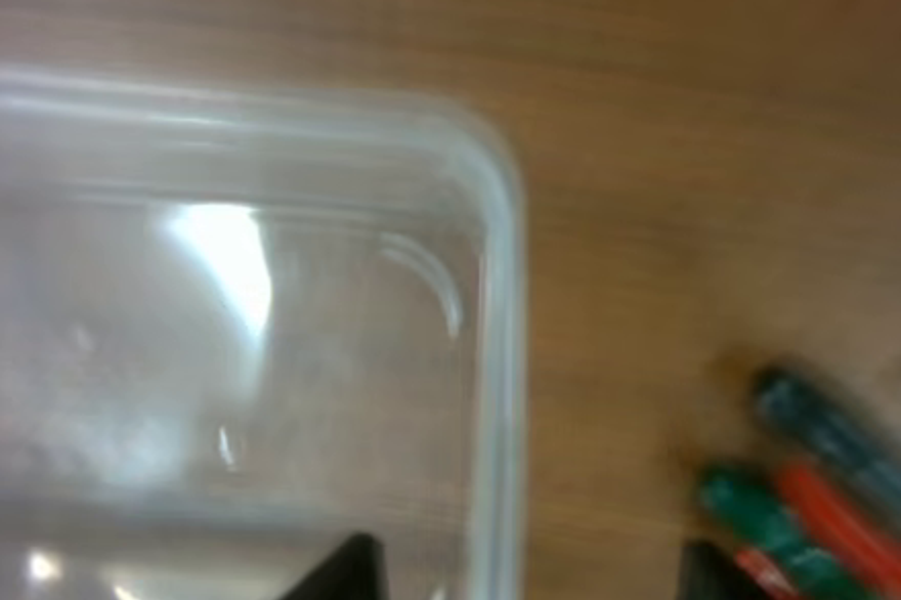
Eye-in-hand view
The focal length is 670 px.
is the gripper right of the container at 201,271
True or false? True.
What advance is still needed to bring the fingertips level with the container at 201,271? 0.135 metres.
